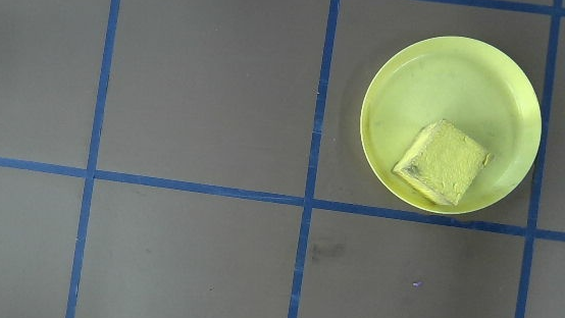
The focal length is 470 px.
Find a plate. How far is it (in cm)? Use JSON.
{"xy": [457, 80], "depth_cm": 50.1}
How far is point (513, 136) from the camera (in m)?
0.495
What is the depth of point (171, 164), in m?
0.518
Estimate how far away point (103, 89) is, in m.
0.523
